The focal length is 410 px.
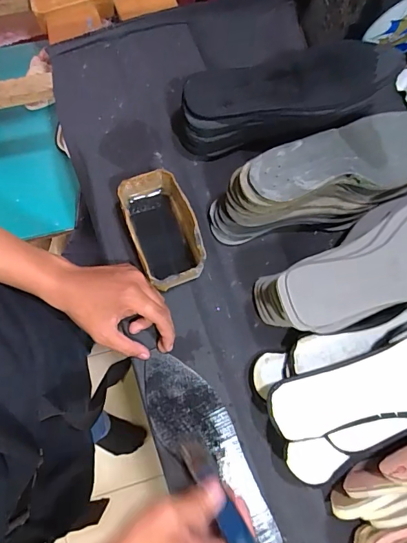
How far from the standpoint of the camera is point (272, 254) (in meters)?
0.521

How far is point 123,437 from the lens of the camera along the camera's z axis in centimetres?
122.7

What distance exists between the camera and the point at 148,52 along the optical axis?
561 millimetres

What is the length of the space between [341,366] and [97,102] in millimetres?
448

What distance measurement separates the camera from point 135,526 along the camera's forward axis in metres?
0.351

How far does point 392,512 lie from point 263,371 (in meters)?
0.177

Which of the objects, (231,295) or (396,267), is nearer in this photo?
(396,267)

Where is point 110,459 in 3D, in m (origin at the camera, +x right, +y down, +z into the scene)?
(-0.275, 0.542, 1.200)

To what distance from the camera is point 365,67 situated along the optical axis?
0.469m

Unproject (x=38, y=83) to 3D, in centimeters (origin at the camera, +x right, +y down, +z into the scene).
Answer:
(-24.1, -27.5, 56.1)

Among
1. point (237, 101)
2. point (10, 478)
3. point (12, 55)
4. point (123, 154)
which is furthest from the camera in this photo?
point (12, 55)

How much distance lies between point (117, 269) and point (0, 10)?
498 mm

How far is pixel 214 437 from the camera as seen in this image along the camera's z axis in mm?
469

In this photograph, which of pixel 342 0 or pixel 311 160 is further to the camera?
pixel 342 0

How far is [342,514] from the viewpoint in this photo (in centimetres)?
43.7

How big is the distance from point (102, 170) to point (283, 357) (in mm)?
326

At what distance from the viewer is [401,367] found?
433 millimetres

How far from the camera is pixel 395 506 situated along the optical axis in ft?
1.414

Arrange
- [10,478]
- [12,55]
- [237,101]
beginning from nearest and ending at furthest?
[10,478] < [237,101] < [12,55]

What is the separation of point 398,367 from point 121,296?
29.3cm

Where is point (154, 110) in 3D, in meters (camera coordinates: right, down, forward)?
(-0.069, -0.224, 0.547)

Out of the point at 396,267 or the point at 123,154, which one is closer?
the point at 396,267

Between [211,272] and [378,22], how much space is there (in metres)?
0.350
